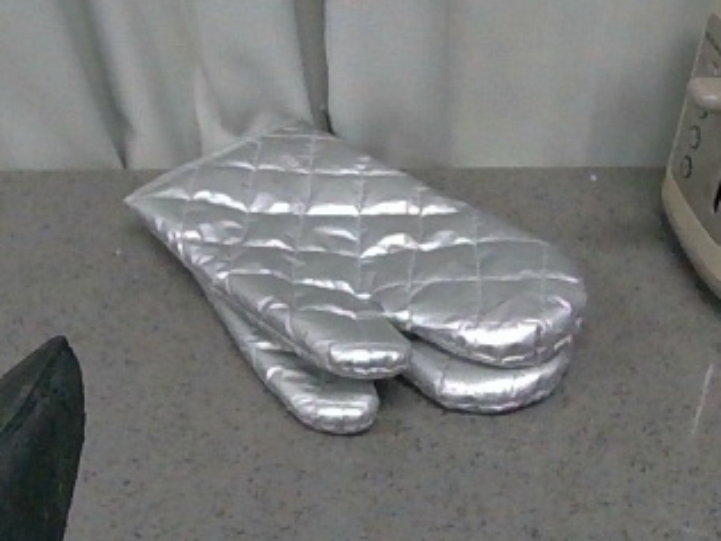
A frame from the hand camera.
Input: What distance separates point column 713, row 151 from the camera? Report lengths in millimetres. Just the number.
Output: 528
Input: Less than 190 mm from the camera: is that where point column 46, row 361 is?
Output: Yes.
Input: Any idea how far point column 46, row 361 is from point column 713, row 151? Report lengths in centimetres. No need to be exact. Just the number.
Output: 50
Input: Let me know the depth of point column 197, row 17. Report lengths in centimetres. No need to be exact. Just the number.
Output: 59
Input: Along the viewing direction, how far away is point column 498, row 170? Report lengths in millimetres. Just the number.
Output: 683
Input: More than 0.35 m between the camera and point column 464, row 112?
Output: Yes.
